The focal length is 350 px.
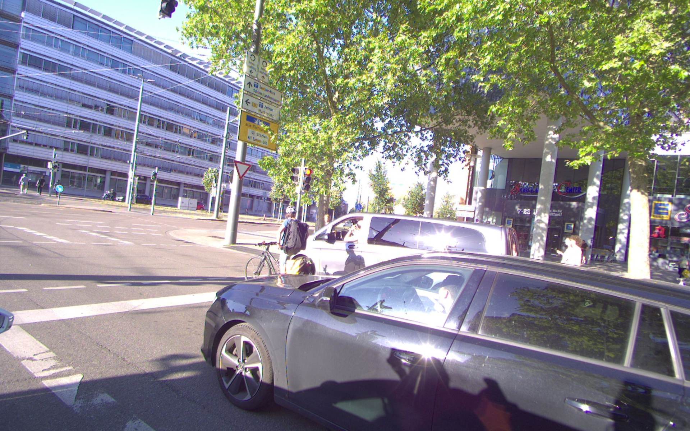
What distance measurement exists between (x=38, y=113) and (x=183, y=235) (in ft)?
156

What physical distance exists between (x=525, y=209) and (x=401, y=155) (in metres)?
21.3

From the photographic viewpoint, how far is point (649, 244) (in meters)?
11.2

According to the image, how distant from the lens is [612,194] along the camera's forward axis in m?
33.0

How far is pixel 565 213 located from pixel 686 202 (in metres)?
10.0

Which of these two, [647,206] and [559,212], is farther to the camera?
[559,212]

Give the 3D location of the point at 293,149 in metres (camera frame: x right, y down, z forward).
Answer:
(-2.49, -3.44, 16.66)

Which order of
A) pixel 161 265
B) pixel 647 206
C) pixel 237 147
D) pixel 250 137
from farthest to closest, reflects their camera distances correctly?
pixel 237 147, pixel 250 137, pixel 647 206, pixel 161 265

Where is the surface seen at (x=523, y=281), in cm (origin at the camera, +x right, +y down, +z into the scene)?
(101, 31, 202)

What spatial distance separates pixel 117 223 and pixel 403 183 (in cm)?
3711

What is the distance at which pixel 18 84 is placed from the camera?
45.8 meters

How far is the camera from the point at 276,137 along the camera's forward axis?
15774mm

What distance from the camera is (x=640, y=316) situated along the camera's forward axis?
5.72 feet

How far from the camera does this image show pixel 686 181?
3131 centimetres

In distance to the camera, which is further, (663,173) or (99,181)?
(99,181)

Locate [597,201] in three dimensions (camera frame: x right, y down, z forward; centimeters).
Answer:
(1926, -175, 2721)

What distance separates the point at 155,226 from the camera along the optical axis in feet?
64.7

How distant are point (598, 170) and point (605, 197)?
8278mm

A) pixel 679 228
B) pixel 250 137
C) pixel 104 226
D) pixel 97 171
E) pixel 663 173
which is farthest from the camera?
pixel 97 171

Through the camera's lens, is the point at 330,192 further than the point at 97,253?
Yes

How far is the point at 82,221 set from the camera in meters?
16.7

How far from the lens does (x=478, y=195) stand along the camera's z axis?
116ft

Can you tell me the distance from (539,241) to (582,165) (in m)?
13.1
